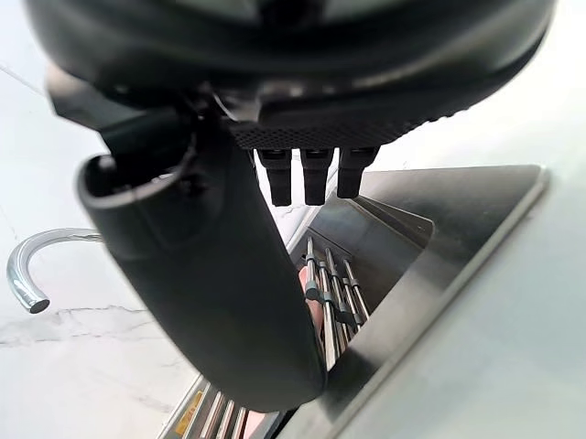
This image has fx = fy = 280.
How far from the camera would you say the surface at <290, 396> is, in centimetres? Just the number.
8
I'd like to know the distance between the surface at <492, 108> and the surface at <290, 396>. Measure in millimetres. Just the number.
169
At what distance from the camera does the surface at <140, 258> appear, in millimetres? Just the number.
49
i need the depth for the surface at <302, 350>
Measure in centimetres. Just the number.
8
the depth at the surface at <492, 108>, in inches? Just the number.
6
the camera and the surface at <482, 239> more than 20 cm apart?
nope
